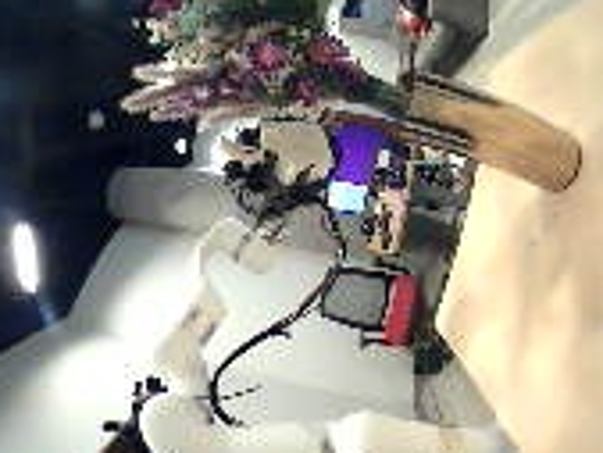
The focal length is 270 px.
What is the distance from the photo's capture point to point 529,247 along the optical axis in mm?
377

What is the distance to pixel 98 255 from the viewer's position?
2699mm

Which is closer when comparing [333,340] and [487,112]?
[487,112]

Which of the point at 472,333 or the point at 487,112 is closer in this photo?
the point at 487,112

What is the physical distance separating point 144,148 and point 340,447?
4.118 meters

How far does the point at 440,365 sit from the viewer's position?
69.18 inches

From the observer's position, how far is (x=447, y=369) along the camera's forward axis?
5.364 feet

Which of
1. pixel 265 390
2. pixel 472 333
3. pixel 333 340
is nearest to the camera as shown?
pixel 472 333

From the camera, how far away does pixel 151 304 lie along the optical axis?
2.145 metres

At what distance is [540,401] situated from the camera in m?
0.236

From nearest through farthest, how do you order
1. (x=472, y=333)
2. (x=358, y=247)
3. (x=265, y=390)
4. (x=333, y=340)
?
(x=472, y=333), (x=265, y=390), (x=333, y=340), (x=358, y=247)

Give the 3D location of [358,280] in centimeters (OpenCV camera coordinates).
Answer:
(44.4, 40.5, 204.1)

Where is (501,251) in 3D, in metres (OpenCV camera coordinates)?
(0.400, 0.030, 0.463)

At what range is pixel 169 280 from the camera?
2.366 m

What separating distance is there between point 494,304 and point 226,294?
85.44 inches

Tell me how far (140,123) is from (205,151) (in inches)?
36.89

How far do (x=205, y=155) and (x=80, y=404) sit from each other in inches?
127.65

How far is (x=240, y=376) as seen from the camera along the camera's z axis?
1.845 m

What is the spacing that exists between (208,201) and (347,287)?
4.967 feet

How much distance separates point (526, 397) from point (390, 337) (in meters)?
1.553

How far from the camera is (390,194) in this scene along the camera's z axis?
1.653 meters

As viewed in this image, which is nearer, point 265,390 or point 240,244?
point 240,244

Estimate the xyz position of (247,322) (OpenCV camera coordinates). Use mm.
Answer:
(-457, 785, 2133)
